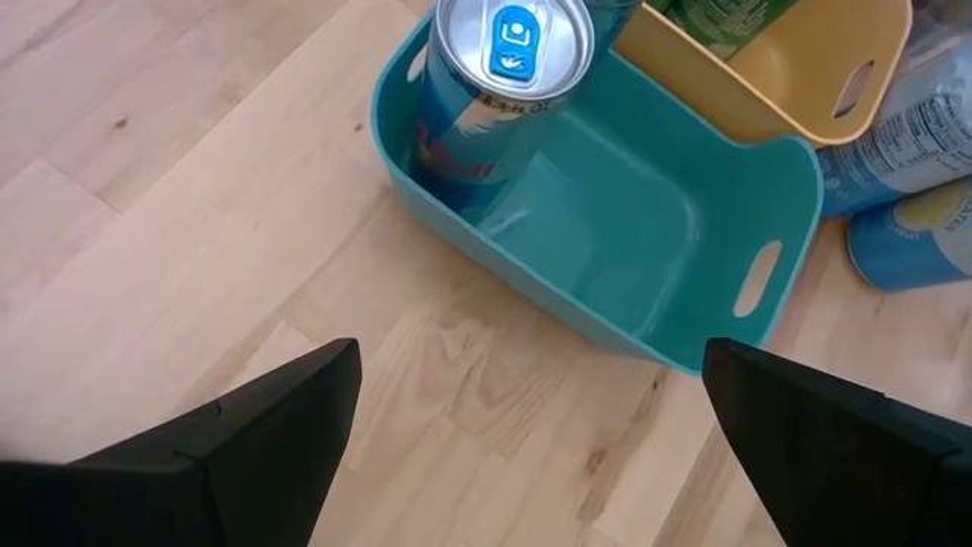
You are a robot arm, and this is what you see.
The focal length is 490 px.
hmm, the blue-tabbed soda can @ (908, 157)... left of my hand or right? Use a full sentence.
From the hand's current position, the blue-tabbed soda can @ (908, 157) is to the right.
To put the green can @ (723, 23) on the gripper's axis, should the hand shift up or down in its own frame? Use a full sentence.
For pointing at the green can @ (723, 23), the required vertical shift in the gripper frame is up.
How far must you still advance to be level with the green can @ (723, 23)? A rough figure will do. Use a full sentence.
The fingertips would come level with the green can @ (723, 23) after a forward move of 0.21m.
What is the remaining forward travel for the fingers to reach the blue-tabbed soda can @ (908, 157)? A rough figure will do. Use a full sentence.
Counting only the direction the gripper points, the blue-tabbed soda can @ (908, 157) is ahead of the jaw tips by 0.18m.
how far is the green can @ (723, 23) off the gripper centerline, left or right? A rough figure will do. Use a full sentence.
The horizontal offset in the image from the tool tip to the green can @ (723, 23) is 0.12m right.
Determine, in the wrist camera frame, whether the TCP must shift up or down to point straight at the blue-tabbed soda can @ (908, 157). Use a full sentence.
In the camera picture, the jaws need to travel toward the blue-tabbed soda can @ (908, 157) by going up.
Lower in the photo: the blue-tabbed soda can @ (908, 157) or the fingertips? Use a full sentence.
The fingertips are lower in the photo.
